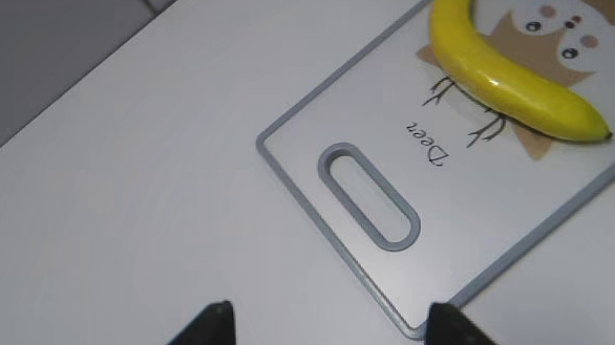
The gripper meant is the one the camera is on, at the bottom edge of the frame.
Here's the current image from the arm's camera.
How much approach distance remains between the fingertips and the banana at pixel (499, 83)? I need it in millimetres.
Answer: Approximately 293 mm.
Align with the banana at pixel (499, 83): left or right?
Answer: It's right for the banana at pixel (499, 83).
